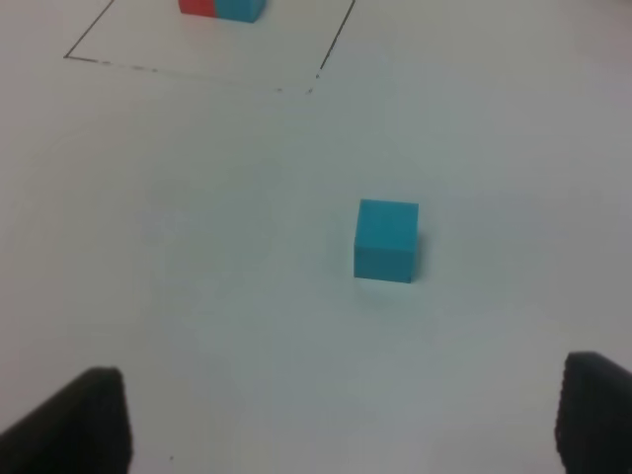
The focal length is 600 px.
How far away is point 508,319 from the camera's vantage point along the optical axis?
397mm

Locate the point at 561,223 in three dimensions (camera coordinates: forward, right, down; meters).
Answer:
(0.447, 0.179, -0.010)

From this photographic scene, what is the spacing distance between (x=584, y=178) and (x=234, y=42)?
1.161ft

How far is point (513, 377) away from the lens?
1.220ft

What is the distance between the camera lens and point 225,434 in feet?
1.164

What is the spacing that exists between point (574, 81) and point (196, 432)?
1.452 ft

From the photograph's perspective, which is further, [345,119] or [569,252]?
[345,119]

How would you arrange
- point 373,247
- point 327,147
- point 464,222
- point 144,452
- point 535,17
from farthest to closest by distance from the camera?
point 535,17 → point 327,147 → point 464,222 → point 373,247 → point 144,452

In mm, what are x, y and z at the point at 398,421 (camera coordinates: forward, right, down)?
(357, 47, 108)

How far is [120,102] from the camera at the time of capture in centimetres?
55.3

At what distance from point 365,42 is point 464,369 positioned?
35.8 cm

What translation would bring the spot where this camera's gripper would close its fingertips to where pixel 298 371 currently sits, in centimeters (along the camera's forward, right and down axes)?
(25.8, -1.5, 5.4)

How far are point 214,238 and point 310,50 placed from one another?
24.6cm

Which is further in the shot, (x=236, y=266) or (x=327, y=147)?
(x=327, y=147)

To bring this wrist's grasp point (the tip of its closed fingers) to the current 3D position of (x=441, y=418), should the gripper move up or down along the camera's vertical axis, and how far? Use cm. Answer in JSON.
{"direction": "down", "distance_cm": 7.7}

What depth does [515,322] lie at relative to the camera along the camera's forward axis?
39.6cm

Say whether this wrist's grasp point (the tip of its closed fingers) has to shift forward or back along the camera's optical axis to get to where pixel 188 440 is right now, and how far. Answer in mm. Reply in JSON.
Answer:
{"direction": "forward", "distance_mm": 233}

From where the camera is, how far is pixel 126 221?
18.19 inches

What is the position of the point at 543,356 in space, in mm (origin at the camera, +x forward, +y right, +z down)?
(380, 141, 75)

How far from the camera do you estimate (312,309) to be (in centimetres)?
40.7

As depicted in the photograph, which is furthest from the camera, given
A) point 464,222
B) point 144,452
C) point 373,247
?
point 464,222

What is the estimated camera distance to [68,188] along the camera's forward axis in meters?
0.486

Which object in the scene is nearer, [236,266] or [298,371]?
[298,371]

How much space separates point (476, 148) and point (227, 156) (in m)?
0.207

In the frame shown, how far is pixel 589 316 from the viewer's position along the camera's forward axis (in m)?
0.397

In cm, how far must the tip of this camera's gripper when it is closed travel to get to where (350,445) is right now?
24.6

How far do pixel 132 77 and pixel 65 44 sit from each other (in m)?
0.097
